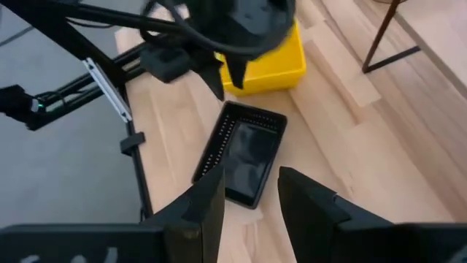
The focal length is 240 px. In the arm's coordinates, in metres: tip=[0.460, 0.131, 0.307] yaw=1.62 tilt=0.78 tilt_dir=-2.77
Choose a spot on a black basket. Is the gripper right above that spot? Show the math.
Black basket: pixel (244, 156)
Going straight down, the gripper lands at: (295, 211)
Error right in the picture: about -0.082 m
Error up in the picture: about 0.096 m
Picture right, in the arm's axes = (cos(yaw), sin(yaw)) = (cos(1.62), sin(1.62)) = (-0.049, 0.999)
Picture up, in the arm's axes = (-sin(yaw), cos(yaw)) = (-0.999, -0.049)
Move = error right * picture right + error up * picture up = -0.082 * (-0.049, 0.999) + 0.096 * (-0.999, -0.049) = (-0.092, -0.087) m
Target = tip + move = (0.460, 0.131) + (-0.092, -0.087) = (0.368, 0.044) m
Length of the move = sqrt((-0.092)^2 + (-0.087)^2) = 0.127 m
Lined up (within 0.02 m)? 0.127 >= 0.02, so no
